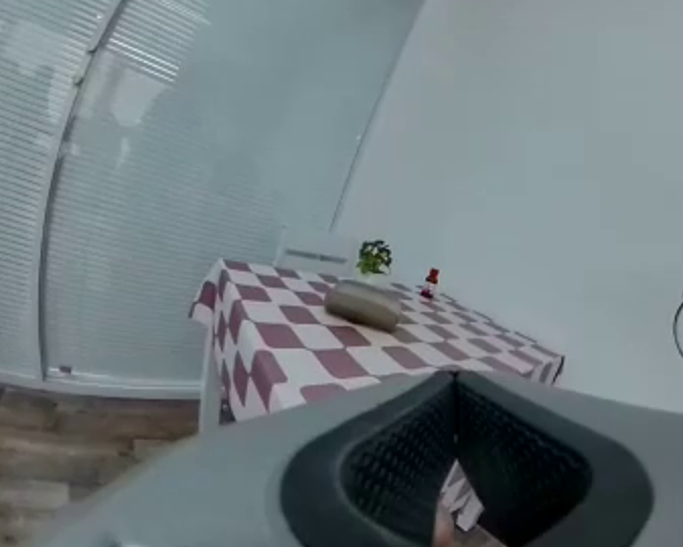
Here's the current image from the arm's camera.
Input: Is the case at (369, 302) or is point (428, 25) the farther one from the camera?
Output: point (428, 25)
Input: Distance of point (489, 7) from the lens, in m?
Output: 1.100
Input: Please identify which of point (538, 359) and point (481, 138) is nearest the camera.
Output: point (538, 359)
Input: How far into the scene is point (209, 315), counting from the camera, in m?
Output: 0.810
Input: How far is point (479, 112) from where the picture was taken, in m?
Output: 1.097
